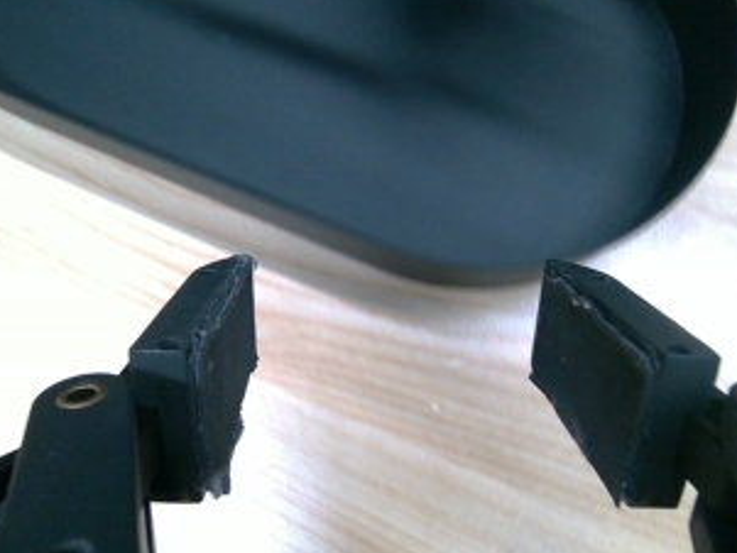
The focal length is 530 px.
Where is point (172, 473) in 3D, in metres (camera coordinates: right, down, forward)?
(-0.027, 0.027, 0.073)

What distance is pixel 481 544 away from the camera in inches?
6.20

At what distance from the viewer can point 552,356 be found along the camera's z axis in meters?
0.10

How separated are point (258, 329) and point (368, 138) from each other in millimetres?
75

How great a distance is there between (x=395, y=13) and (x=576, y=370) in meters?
0.16

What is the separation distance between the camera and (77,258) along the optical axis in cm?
17.8

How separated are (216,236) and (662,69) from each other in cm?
16.6

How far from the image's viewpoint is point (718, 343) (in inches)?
6.68

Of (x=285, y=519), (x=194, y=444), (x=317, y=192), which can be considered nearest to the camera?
(x=194, y=444)

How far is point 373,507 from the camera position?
6.30 inches

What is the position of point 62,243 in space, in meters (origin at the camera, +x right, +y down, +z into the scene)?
(-0.106, -0.011, 0.180)

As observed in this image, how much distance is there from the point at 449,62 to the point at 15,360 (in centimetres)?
18.0

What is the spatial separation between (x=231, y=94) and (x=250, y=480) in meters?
0.13

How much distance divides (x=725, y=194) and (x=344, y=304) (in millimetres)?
133

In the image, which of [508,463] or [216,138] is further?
[216,138]

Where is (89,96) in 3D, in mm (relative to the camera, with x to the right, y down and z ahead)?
(-102, -66, 190)

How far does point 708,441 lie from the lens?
0.07m

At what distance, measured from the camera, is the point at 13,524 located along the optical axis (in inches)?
1.89

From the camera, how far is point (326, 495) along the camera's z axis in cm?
16.1

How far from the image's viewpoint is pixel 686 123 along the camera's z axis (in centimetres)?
18.3

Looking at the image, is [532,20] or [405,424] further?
[532,20]

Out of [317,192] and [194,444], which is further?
[317,192]

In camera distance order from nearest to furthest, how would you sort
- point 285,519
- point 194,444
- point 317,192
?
point 194,444, point 285,519, point 317,192
